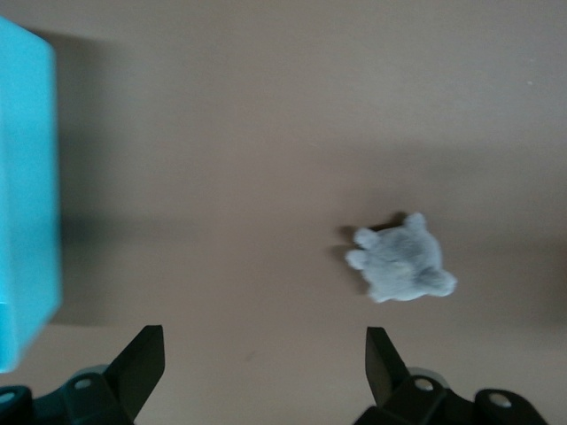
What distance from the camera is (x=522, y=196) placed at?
1.456 feet

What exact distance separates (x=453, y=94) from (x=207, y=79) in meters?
0.28

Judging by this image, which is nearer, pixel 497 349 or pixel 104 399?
pixel 104 399

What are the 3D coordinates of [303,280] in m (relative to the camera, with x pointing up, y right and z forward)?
(-0.083, 0.022, 0.444)

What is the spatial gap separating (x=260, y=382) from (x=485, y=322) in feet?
1.10

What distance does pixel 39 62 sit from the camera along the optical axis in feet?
1.03

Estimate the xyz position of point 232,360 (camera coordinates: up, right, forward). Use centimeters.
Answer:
(-19.7, -7.3, 46.7)

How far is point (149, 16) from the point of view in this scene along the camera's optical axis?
33.8cm

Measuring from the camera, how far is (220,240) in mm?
414

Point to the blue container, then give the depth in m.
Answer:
(27, 204), 0.316 m

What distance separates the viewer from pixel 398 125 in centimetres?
39.9

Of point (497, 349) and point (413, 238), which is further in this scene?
point (497, 349)

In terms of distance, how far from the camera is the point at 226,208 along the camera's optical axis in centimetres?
40.4

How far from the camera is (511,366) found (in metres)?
0.53

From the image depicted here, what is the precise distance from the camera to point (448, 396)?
10.6cm

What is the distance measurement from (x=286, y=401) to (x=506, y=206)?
1.335 feet

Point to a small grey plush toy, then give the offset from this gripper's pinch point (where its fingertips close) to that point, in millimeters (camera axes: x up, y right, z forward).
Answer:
[402, 260], offset (12, 141, 220)

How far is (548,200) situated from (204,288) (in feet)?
1.52

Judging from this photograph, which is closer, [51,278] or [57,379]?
[51,278]
